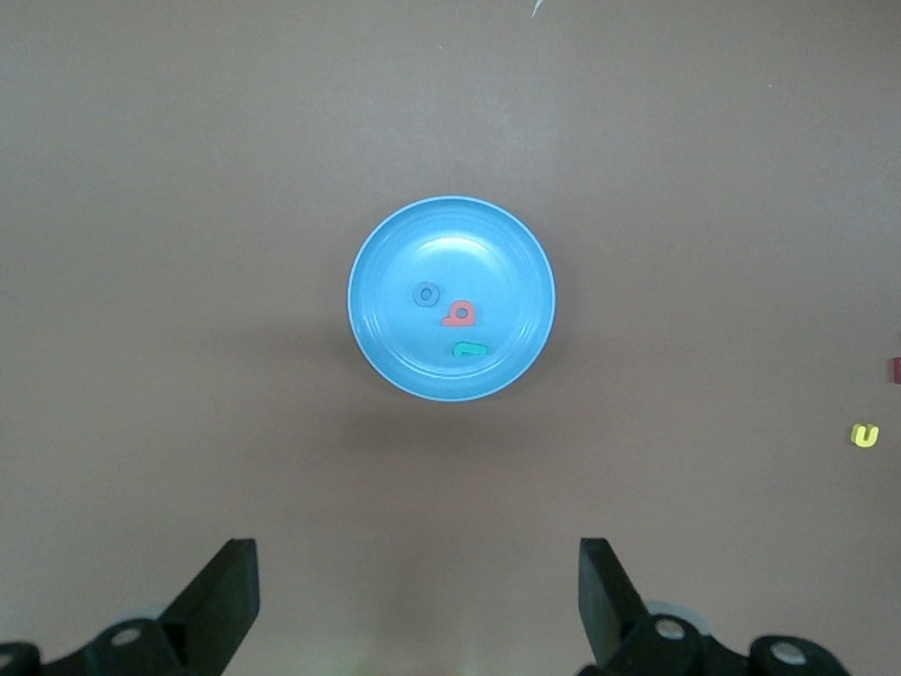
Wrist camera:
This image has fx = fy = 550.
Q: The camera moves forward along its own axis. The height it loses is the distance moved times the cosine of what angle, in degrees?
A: 12
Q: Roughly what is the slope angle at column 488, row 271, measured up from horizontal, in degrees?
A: 3
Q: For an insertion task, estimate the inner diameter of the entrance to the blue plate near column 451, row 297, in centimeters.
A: 18.6
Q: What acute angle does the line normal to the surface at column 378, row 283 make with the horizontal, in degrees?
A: 70
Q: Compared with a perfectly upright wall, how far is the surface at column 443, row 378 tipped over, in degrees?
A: 56
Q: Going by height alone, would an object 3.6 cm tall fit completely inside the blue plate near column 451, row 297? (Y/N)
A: N
